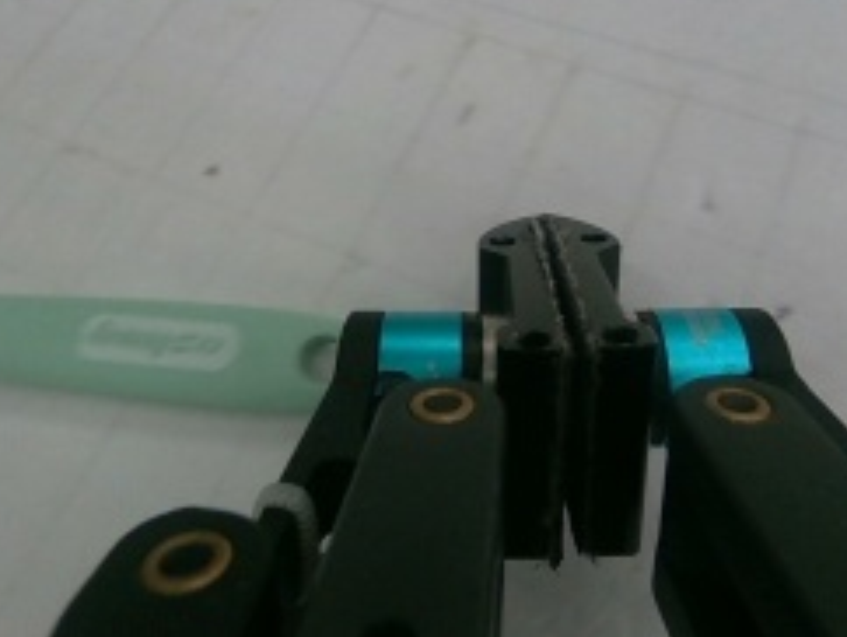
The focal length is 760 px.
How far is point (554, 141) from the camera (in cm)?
12.7
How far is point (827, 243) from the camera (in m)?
0.115
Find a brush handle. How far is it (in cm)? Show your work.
Pixel: (211, 355)
Opposite edges: (22, 384), (31, 297)
Apparent size = sqrt((31 - 22)^2 + (384 - 297)^2) = 87 px
Actual size ≈ 1.4 cm
Distance from the camera = focal length * actual size / apparent size = 760 * 1.4 / 87 = 12.2 cm
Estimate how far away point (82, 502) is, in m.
0.108
